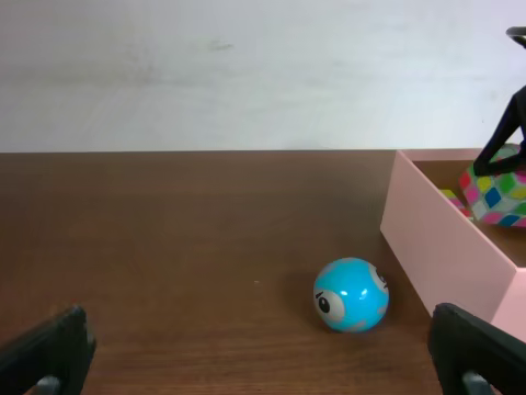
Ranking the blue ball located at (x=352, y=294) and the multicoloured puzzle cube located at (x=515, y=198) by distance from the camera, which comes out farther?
multicoloured puzzle cube
